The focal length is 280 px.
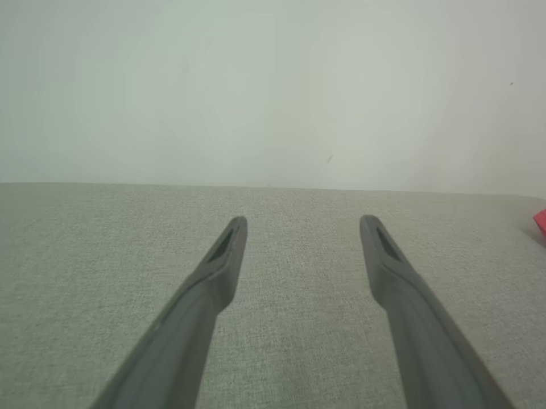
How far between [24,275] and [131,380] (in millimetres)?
212

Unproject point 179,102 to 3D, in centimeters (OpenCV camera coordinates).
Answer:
(-15.2, -16.7, 47.0)

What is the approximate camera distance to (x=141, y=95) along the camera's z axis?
1.500 feet

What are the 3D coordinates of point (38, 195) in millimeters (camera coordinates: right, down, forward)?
(-257, -10, 318)

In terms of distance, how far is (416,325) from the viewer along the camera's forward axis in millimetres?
62

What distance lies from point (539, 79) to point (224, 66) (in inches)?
26.48

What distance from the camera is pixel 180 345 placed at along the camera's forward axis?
0.062 metres

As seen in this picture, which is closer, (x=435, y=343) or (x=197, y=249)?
(x=435, y=343)

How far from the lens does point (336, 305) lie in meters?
0.196

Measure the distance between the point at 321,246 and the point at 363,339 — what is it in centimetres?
10.0

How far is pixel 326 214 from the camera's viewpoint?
0.320 m

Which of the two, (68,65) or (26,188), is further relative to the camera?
(68,65)

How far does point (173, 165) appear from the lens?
0.514 m

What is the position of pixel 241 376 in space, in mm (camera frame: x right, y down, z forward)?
(-18, 97, 150)

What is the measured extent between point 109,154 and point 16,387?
41.9 centimetres

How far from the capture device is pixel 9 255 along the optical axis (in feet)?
0.723

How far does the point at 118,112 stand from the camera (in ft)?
1.520

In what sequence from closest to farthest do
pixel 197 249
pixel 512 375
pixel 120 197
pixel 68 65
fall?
1. pixel 512 375
2. pixel 197 249
3. pixel 120 197
4. pixel 68 65

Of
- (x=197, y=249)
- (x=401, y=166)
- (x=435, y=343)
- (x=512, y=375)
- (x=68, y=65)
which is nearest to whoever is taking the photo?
(x=435, y=343)

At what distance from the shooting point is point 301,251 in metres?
0.250

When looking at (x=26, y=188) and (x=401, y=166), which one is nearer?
(x=26, y=188)

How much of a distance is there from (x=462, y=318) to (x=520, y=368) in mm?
46

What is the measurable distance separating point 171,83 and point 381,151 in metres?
0.412
